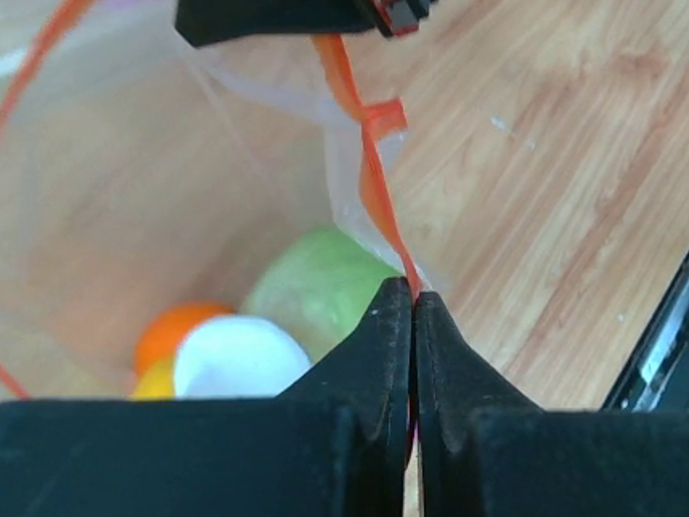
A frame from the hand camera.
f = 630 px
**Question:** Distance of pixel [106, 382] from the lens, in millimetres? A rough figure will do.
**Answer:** The camera is 408 mm from pixel [106, 382].

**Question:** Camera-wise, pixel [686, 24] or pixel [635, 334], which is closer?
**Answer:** It's pixel [635, 334].

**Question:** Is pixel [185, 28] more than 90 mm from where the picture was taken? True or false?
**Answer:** True

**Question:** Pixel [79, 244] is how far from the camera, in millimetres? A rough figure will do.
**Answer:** It's about 432 mm away.

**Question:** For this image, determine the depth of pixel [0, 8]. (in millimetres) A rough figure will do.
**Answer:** The camera is 472 mm from pixel [0, 8].

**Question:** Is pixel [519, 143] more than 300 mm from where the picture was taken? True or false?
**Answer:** True

